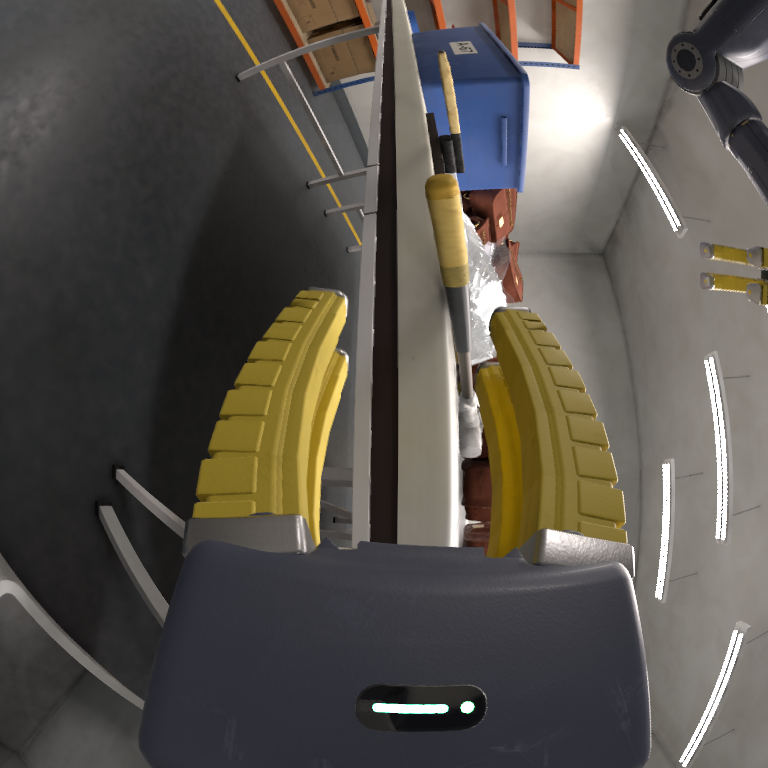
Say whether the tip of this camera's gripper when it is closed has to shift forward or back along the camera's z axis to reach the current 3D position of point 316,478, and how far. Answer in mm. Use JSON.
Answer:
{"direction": "back", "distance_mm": 42}

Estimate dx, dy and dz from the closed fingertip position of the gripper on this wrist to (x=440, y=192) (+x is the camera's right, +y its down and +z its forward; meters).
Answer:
(0.023, -0.108, 0.046)

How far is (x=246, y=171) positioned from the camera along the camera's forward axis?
3.548ft

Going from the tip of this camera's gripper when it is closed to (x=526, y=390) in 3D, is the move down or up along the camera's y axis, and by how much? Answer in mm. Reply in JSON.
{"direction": "down", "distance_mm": 19}

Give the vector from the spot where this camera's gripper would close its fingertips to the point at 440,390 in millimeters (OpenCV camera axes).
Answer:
(28, 22, 102)

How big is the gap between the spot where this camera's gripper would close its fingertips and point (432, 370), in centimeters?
11.0

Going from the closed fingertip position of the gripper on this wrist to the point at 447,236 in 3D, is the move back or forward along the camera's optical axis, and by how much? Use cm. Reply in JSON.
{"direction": "forward", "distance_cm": 7.0}

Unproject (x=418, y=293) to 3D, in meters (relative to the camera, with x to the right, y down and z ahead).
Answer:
(0.029, -0.076, 0.272)

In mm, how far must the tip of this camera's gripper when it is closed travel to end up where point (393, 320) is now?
135

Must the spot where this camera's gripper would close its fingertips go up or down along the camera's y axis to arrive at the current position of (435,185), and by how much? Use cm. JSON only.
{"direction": "up", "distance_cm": 11.2}

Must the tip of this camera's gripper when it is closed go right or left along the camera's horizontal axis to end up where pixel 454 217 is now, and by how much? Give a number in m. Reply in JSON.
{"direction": "right", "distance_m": 0.034}

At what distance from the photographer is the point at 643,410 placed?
3028 millimetres

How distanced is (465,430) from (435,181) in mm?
278

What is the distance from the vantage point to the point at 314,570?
49mm

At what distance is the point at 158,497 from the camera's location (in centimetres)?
70.2

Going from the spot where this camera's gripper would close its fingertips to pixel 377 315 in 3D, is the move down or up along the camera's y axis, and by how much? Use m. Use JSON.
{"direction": "up", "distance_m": 0.041}

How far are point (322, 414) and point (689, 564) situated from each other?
11.805 ft

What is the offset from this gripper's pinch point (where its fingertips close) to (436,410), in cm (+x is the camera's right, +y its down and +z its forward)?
(2.5, 3.7, 9.9)

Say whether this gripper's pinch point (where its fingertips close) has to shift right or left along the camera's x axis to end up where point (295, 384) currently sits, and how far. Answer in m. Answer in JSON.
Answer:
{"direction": "left", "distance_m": 0.039}
